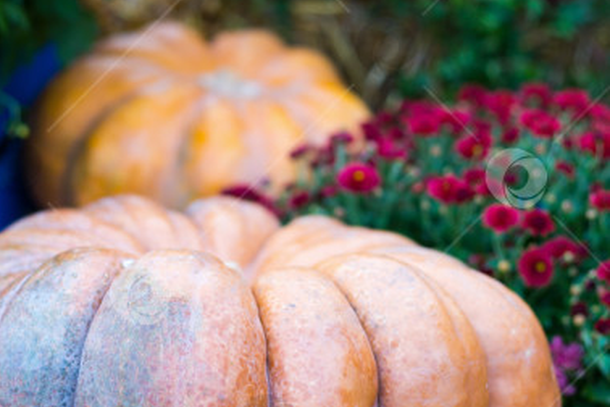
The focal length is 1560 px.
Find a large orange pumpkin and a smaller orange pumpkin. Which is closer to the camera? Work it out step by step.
Large orange pumpkin: at (223, 394), depth ≈ 93.1 cm
Smaller orange pumpkin: at (181, 117), depth ≈ 134.7 cm
Comparison: 93.1 < 134.7
Answer: large orange pumpkin
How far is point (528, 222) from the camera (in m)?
1.091
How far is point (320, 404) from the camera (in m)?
0.944
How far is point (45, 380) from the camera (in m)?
0.956
